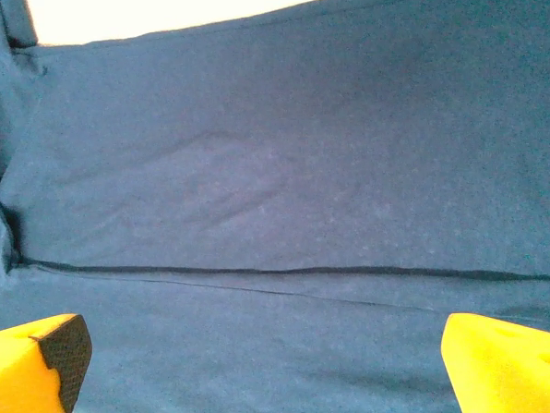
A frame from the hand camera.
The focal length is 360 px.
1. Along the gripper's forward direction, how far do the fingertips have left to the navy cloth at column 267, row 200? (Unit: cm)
13.8 cm
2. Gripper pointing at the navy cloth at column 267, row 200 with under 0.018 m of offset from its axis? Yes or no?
No
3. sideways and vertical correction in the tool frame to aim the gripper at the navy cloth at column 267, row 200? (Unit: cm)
Right 0.2 cm, then down 3.1 cm
